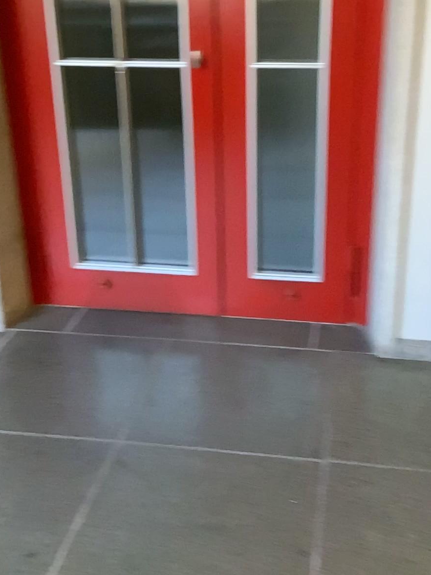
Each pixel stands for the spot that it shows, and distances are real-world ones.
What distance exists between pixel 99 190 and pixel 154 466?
50.0 inches

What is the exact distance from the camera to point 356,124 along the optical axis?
9.52 feet

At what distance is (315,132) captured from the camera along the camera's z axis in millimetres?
2970

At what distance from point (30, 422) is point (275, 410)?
2.73 ft

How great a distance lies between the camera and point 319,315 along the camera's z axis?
3257mm

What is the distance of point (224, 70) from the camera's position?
294cm

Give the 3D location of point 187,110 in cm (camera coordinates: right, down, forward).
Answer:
(-11, -69, 302)

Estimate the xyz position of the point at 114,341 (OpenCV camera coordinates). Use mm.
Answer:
(-407, 216, 3190)

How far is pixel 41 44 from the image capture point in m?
3.03

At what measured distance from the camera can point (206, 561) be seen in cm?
210

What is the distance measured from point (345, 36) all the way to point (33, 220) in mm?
1510

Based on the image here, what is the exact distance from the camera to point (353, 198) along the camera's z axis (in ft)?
9.93

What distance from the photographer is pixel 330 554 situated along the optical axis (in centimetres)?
211

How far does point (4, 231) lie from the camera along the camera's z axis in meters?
3.29

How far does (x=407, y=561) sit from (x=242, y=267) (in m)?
1.51

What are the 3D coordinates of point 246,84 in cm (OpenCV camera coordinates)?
(12, -78, 295)

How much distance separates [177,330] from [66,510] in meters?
1.11
